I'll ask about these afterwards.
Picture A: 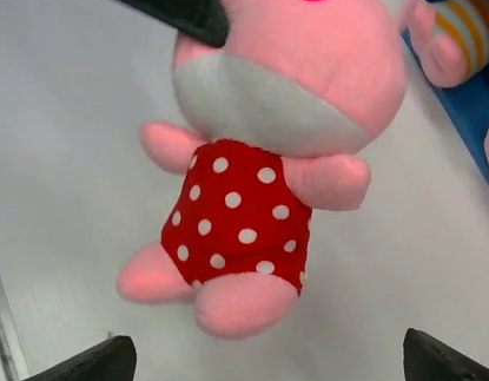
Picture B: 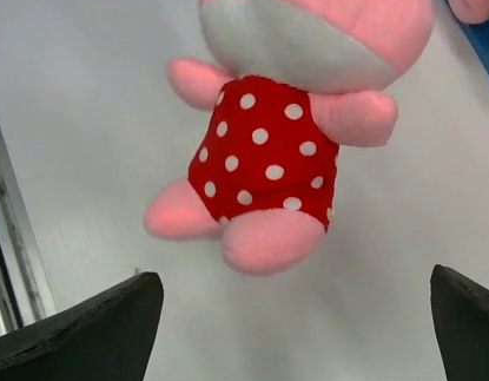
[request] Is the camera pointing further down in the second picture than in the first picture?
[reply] yes
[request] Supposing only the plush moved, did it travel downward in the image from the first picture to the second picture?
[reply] no
